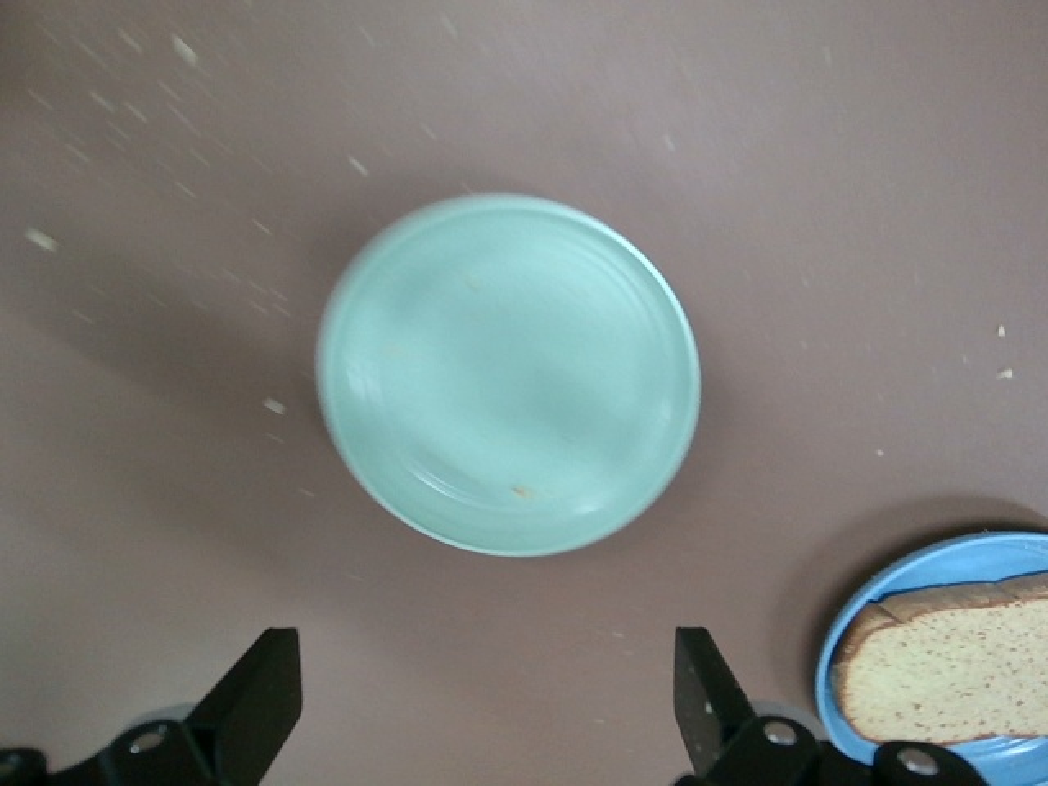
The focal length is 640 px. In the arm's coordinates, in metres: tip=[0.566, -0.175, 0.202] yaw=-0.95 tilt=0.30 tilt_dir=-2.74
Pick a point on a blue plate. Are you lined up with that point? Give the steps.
Blue plate: pixel (508, 359)
Where the gripper would land: (534, 377)
Error right in the picture ≈ -0.014 m
Error up in the picture ≈ 0.011 m
Picture right, in the arm's axes = (cos(yaw), sin(yaw)) = (cos(-0.95), sin(-0.95)) = (0.582, -0.813)
Picture up, in the arm's axes = (-sin(yaw), cos(yaw)) = (0.813, 0.582)
Move = error right * picture right + error up * picture up = -0.014 * (0.582, -0.813) + 0.011 * (0.813, 0.582) = (0.001, 0.018) m
Goal = tip + move = (0.566, -0.175) + (0.001, 0.018) = (0.567, -0.157) m
Length of the move = sqrt(0.001^2 + 0.018^2) = 0.018 m
Lined up (within 0.02 m)? 0.018 < 0.02, so yes
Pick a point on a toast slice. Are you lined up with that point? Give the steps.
Toast slice: pixel (940, 664)
Where the gripper would land: (534, 377)
Error right in the picture ≈ 0.242 m
Error up in the picture ≈ -0.169 m
Picture right, in the arm's axes = (cos(yaw), sin(yaw)) = (cos(-0.95), sin(-0.95)) = (0.582, -0.813)
Picture up, in the arm's axes = (-sin(yaw), cos(yaw)) = (0.813, 0.582)
Move = error right * picture right + error up * picture up = 0.242 * (0.582, -0.813) + (-0.169) * (0.813, 0.582) = (0.003, -0.295) m
Goal = tip + move = (0.566, -0.175) + (0.003, -0.295) = (0.569, -0.470) m
Length of the move = sqrt(0.003^2 + (-0.295)^2) = 0.295 m
Lined up (within 0.02 m)? 0.295 >= 0.02, so no
